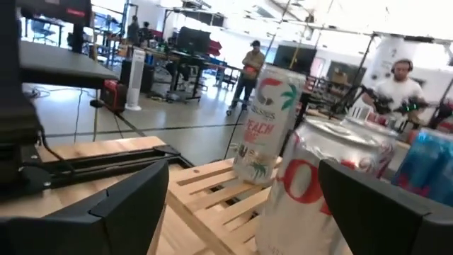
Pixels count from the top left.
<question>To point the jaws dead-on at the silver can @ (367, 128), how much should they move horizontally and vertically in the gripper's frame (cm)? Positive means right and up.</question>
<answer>13.5, -2.6</answer>
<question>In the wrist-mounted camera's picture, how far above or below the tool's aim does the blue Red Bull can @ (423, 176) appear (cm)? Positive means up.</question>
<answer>-6.2</answer>
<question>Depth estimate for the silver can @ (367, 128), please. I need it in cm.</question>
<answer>23.4</answer>
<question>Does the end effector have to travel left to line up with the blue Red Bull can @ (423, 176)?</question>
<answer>No</answer>
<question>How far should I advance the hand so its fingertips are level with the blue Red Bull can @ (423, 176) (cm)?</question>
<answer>9.1</answer>
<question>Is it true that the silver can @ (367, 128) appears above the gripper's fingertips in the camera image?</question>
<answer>Yes</answer>
